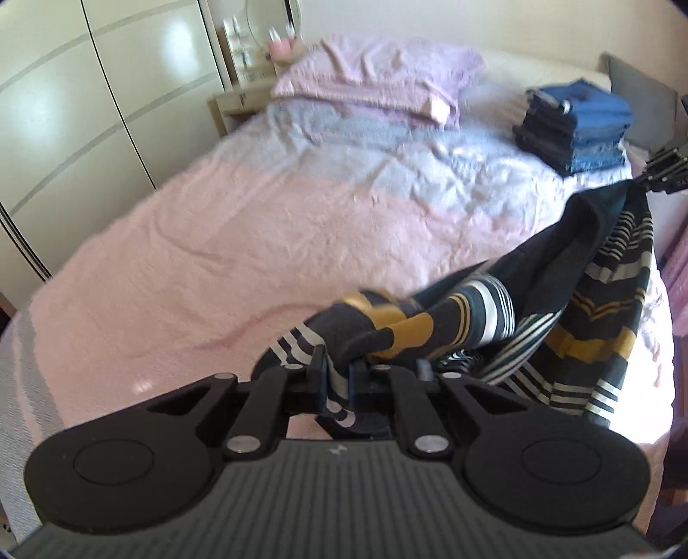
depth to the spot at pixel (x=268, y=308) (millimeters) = 573
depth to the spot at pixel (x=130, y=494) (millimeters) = 40
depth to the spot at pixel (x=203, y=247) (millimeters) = 732
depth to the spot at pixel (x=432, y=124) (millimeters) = 945
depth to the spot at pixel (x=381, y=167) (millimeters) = 846
